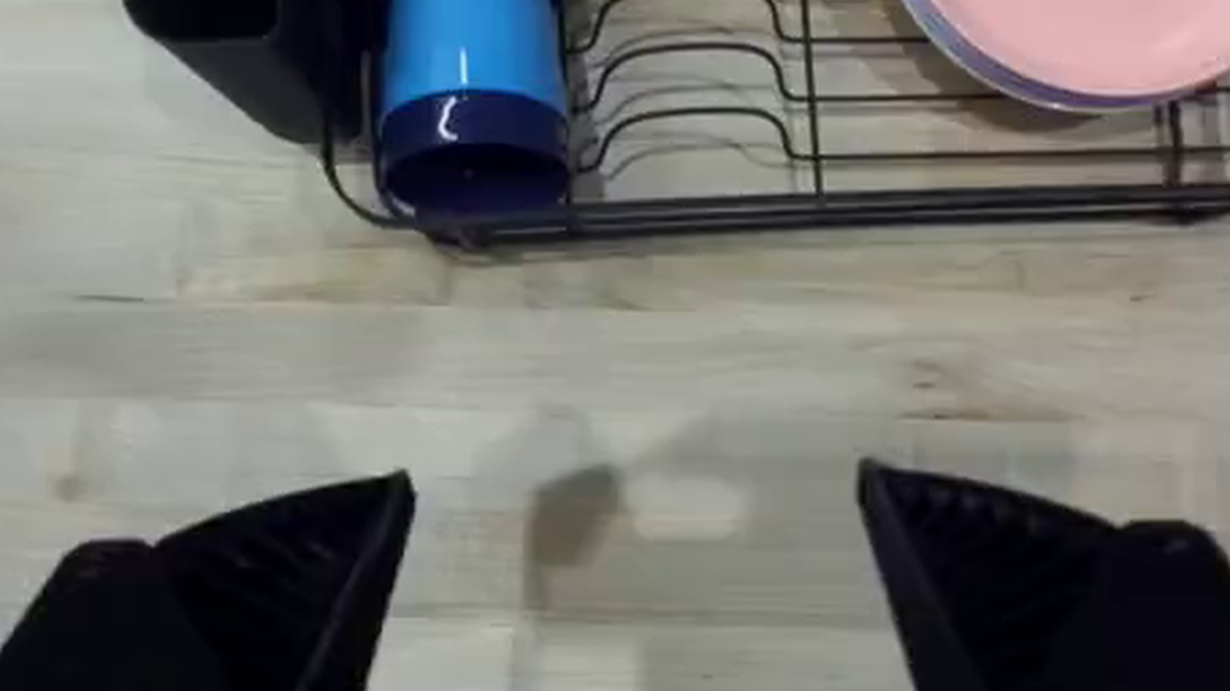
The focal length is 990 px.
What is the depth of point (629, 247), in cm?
43.8
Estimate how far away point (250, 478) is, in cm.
42.9
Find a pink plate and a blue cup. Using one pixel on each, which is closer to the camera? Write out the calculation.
Pink plate: at (1112, 9), depth ≈ 40.3 cm
Blue cup: at (475, 90), depth ≈ 35.1 cm
Depths: 35.1 < 40.3
Answer: blue cup
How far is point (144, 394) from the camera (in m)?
0.435
